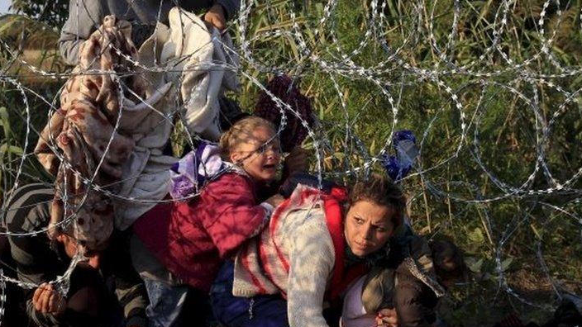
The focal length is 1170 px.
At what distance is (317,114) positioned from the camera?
6033 mm

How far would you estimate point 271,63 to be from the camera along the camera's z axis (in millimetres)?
6232

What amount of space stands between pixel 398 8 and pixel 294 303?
2955 mm

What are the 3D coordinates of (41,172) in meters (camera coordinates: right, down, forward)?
(-1.11, 0.04, 5.23)

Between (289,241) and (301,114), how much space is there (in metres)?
0.98

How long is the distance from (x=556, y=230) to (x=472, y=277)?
0.98 meters

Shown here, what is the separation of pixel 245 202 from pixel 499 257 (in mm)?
1526

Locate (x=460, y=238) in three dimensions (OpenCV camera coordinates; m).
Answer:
(0.85, 0.38, 5.88)

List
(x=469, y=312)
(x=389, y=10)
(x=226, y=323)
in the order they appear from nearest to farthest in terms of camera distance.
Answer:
(x=226, y=323), (x=469, y=312), (x=389, y=10)

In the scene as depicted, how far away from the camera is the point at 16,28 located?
613cm

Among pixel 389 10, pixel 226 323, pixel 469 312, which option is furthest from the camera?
pixel 389 10

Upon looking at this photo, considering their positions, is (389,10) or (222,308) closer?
(222,308)

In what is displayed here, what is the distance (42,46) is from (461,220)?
2.31m

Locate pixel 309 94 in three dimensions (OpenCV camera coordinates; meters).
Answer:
(0.10, -0.36, 6.19)

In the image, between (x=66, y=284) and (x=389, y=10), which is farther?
(x=389, y=10)

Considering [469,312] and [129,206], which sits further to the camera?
[469,312]

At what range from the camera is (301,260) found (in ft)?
13.4

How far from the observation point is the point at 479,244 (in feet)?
19.2

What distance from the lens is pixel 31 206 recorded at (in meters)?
4.46

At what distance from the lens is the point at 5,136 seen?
509cm

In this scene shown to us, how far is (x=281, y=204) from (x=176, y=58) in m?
0.70

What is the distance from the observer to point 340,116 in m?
6.05

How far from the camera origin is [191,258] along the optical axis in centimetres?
435
